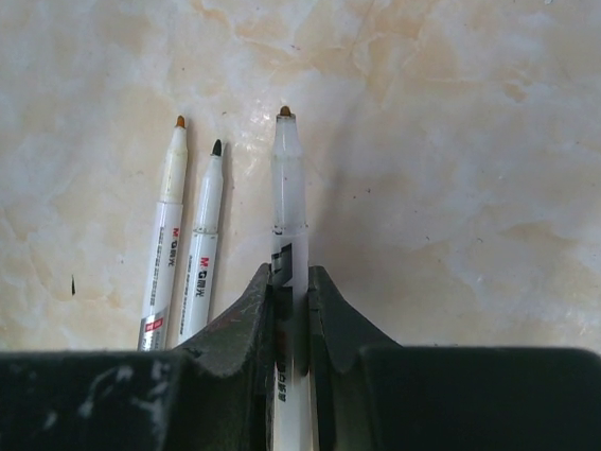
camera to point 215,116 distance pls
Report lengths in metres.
Approximately 0.159 m.
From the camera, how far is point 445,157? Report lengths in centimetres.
It's roughly 13.8 cm from the lens.
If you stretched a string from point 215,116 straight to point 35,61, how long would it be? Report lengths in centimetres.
About 9.1 cm.
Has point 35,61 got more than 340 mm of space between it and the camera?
No
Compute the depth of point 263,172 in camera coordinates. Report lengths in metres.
Looks like 0.156 m.
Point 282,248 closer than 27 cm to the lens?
Yes
